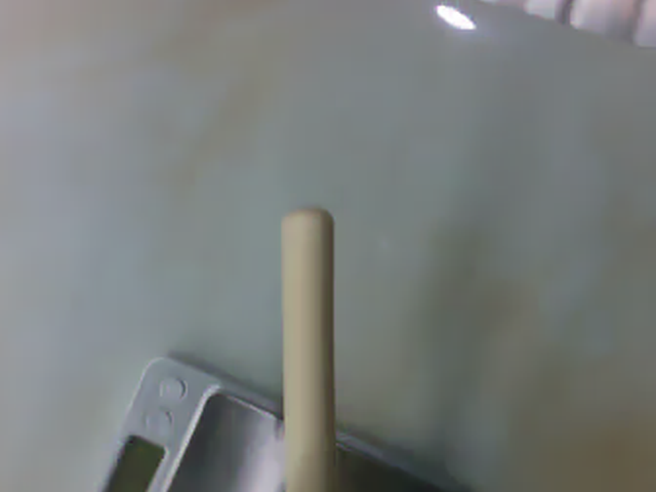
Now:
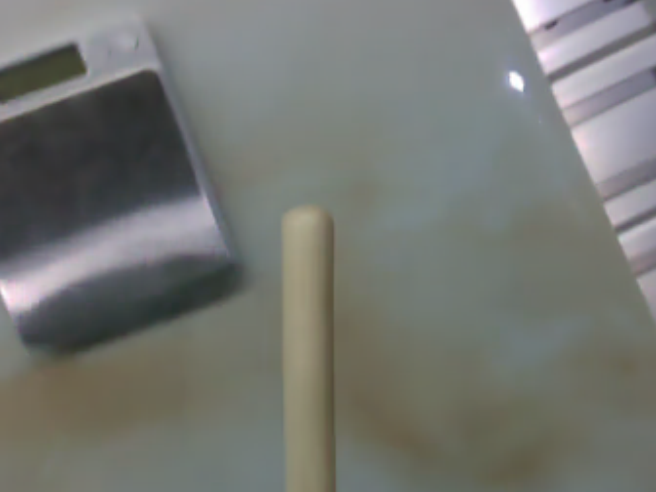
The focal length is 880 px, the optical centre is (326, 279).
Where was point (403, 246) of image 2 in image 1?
[541, 395]
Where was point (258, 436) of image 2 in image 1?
out of view
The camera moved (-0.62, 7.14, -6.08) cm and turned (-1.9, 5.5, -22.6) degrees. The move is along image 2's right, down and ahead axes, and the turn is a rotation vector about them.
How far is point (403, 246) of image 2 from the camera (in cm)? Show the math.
In image 1: (541, 395)
Lens distortion: small
Without the rotation = (541, 395) rotated by (1.9, -5.5, 22.6) degrees = (401, 420)
Shift in y = 420 - 246 = 174 px
Pixels from centre = 420 - 279 = 141 px
Depth = (focal length × move down - pixels from centre × move ahead) / shift = (880 × 7.14 - 141 × (-6.08)) / 174 = (6283.2 - (-857.28)) / 174 = 7140.48 / 174 = 41.0 cm
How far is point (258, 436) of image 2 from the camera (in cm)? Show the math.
In image 1: out of view, so can't triangulate
Depth ≈ 41.7 cm
